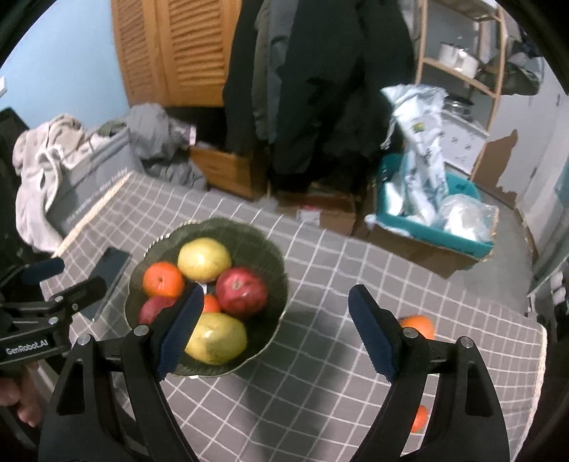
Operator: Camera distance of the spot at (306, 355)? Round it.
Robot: roughly 23 cm
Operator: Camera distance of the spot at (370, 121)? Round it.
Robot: roughly 46 cm
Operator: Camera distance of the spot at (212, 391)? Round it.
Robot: roughly 22 cm
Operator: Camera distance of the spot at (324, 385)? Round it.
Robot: roughly 21 cm
